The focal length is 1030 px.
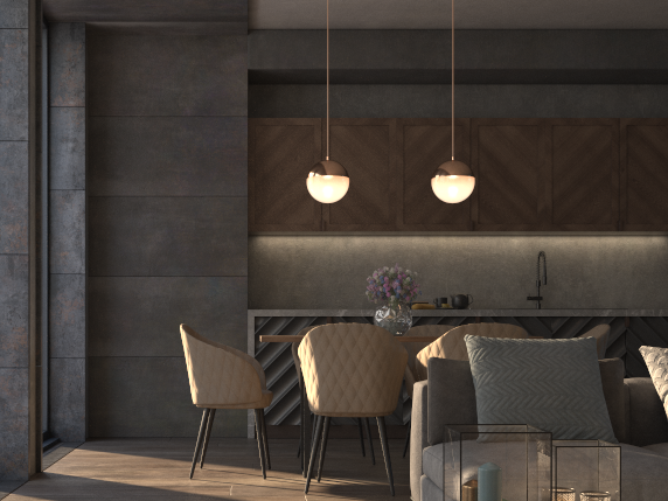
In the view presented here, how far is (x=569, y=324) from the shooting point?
25.6 feet

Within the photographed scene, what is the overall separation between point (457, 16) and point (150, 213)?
2.64 m

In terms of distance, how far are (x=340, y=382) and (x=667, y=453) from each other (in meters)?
1.58

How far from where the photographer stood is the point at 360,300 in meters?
8.24

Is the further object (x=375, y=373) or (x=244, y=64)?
(x=244, y=64)

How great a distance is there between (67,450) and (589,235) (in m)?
4.40

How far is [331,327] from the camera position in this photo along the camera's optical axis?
4.94 metres

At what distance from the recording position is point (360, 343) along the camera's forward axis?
4931 mm

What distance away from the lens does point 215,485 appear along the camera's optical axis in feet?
17.1

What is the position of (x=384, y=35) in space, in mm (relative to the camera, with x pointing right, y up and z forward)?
(370, 1598, 7918)

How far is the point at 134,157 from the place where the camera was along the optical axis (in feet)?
25.2

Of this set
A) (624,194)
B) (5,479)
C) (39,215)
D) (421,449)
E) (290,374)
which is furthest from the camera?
(624,194)

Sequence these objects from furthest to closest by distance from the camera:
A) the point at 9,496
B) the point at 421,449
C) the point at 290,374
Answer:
the point at 290,374, the point at 9,496, the point at 421,449

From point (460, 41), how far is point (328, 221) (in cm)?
166

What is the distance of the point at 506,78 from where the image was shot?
8283mm

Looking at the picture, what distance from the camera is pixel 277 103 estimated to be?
27.2ft

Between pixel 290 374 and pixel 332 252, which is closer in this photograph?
pixel 290 374

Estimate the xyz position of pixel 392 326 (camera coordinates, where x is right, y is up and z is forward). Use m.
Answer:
(0.32, -0.42, 5.69)

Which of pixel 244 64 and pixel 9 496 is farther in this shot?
pixel 244 64

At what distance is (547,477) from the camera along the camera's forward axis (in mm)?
2247

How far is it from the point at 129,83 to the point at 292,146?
1.31 meters

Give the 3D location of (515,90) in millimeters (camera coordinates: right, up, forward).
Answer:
(1432, 1261, 8476)

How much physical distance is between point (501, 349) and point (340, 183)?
190 cm
